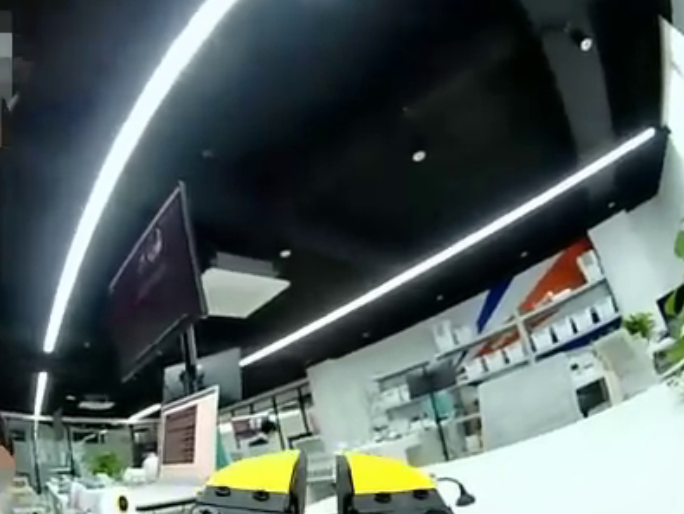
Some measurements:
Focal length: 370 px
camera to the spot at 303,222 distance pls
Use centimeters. Somewhere near 352.0 centimeters.
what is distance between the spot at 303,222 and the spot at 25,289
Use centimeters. About 324.4 centimeters.
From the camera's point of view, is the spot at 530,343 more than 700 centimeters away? No
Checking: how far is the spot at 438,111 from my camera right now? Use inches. 107.0 inches, roughly.
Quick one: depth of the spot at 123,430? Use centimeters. The spot at 123,430 sits about 447.4 centimeters away.
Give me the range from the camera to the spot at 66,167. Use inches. It's 82.2 inches away.
